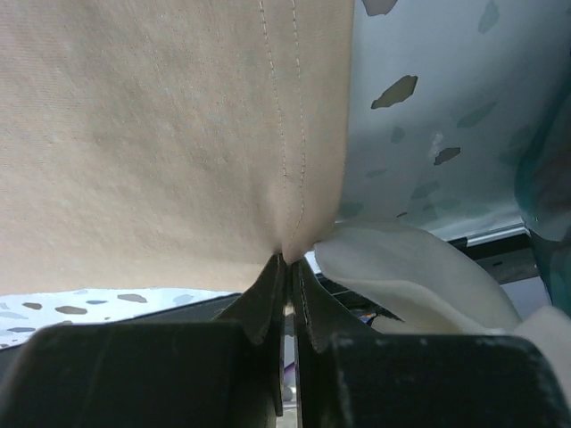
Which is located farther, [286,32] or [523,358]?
[286,32]

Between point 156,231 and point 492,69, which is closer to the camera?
point 492,69

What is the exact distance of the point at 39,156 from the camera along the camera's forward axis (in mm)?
108

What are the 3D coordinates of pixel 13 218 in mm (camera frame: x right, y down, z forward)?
(-106, 0, 131)

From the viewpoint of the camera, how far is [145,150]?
11.2 centimetres

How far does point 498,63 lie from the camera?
10.3 centimetres

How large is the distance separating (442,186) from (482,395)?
142 millimetres

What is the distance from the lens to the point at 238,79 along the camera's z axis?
0.095 m

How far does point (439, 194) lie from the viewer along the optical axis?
164 millimetres

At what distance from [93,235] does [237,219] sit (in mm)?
61

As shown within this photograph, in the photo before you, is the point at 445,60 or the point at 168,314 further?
the point at 168,314

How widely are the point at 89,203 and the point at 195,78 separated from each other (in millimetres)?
69

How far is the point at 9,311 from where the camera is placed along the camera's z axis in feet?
0.673

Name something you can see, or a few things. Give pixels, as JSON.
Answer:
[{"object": "cream cloth", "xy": [410, 267]}]

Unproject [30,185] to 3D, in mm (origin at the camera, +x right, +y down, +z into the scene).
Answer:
(-89, -12, 118)

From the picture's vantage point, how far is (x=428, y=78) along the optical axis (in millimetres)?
104

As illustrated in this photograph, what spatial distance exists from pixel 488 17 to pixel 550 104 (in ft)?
0.172

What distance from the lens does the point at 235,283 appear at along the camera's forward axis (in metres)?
0.186
